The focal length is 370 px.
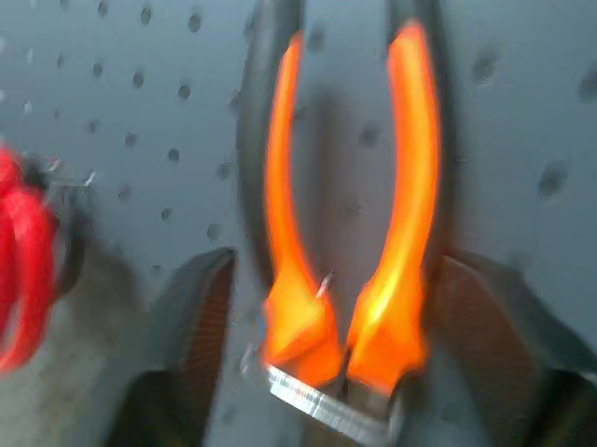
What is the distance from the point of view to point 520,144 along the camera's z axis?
0.093m

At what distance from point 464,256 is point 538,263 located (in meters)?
0.029

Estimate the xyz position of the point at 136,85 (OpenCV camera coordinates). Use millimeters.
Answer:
(-63, -56, 147)

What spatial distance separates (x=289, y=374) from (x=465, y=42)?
9.9 cm

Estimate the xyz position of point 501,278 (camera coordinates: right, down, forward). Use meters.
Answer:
(0.043, 0.011, 0.075)

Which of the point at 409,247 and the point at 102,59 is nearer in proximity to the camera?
the point at 409,247

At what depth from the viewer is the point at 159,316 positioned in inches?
2.63

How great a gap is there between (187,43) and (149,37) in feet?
0.065

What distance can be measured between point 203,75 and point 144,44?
0.033 meters

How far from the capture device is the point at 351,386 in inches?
4.06

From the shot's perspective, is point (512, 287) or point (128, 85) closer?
point (512, 287)

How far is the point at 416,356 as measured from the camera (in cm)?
9.0

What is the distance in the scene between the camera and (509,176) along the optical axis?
0.095 metres

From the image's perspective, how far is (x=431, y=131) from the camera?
83mm

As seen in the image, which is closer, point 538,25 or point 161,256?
point 538,25

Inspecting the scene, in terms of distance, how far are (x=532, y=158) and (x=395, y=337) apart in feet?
0.187

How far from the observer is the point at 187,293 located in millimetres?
74

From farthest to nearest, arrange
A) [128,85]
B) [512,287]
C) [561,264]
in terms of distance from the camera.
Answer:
[128,85]
[561,264]
[512,287]

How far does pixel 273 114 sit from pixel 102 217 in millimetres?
116

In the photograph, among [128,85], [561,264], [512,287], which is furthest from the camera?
[128,85]

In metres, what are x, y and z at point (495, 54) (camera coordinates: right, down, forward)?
(0.052, -0.043, 0.093)

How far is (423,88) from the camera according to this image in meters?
0.082

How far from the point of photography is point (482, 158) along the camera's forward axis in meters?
0.097
